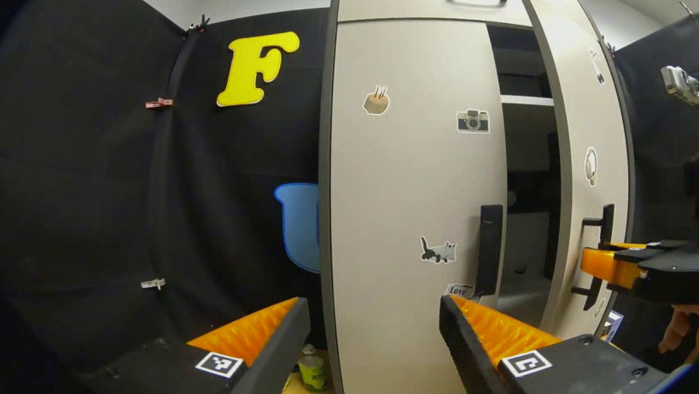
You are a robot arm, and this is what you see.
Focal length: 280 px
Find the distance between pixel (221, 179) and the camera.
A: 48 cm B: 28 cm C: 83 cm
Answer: C
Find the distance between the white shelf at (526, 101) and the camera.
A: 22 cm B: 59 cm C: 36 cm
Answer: C
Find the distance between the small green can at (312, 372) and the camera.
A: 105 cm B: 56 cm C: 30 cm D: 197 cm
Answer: B
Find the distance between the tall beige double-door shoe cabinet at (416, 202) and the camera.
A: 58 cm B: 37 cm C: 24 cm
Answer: B
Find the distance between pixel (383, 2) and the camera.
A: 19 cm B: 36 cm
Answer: B
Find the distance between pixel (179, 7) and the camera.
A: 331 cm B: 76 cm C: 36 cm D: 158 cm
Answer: B
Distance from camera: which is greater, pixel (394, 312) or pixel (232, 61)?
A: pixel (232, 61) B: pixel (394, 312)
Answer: A
